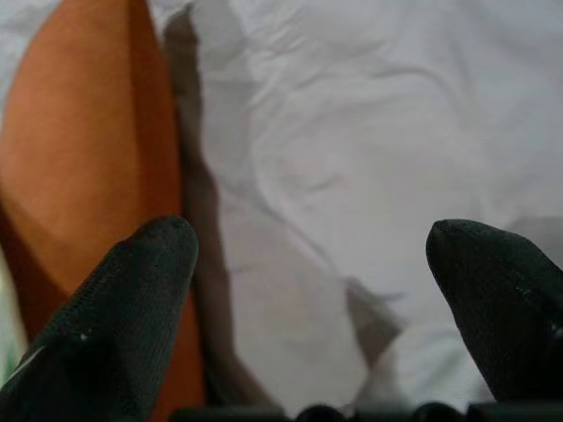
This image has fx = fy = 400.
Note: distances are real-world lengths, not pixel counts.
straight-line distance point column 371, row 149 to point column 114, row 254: 13cm
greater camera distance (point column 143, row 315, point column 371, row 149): Point column 371, row 149
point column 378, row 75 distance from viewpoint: 18cm
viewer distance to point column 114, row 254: 8cm
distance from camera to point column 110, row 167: 22cm
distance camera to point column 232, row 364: 22cm
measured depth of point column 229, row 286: 23cm
